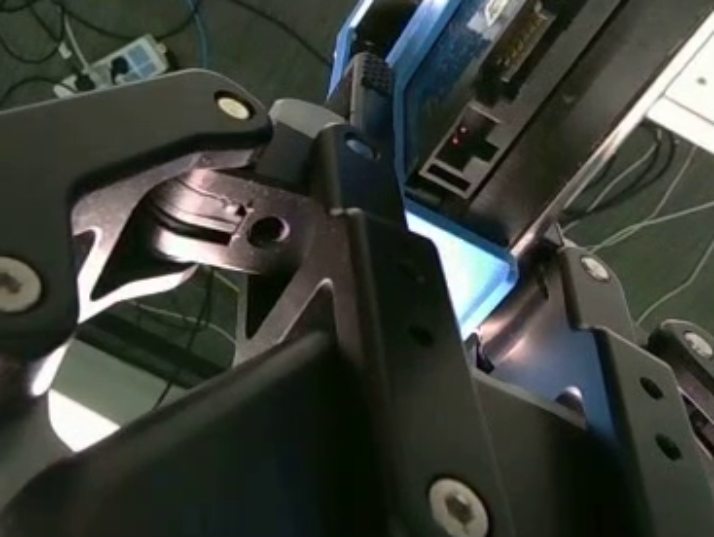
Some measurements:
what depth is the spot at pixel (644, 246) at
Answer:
159.0cm, roughly.
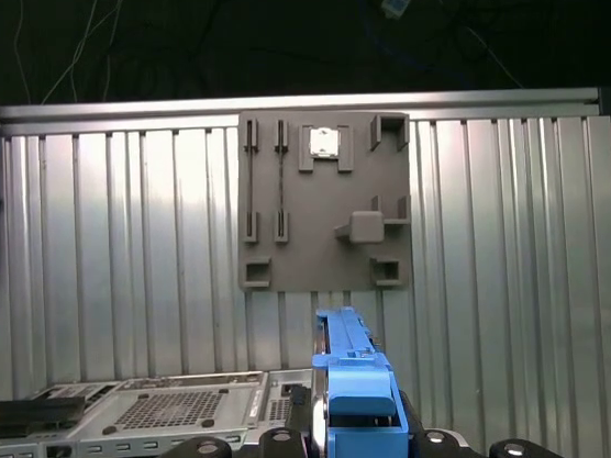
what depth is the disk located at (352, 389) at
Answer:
11.8cm, roughly.
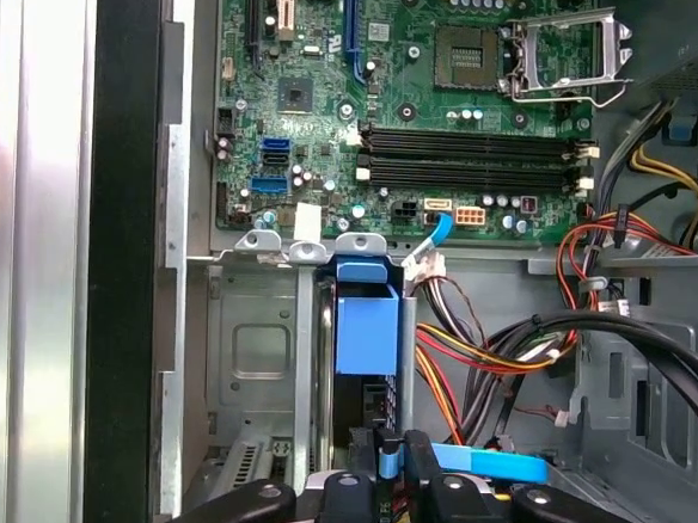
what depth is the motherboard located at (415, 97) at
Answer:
31.4cm, roughly.
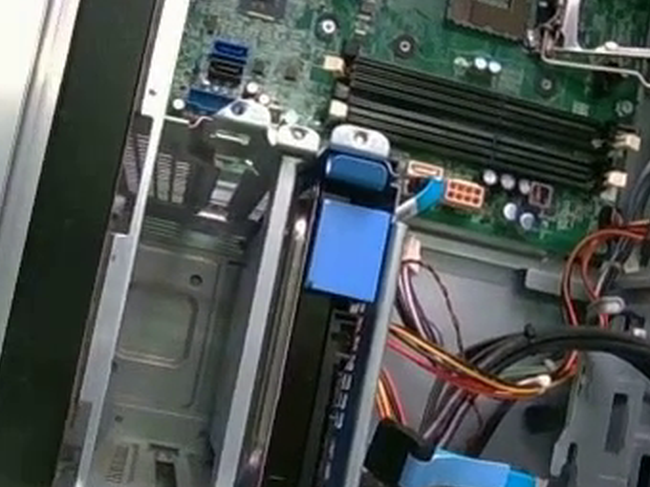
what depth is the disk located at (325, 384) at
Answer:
22.0cm, roughly.
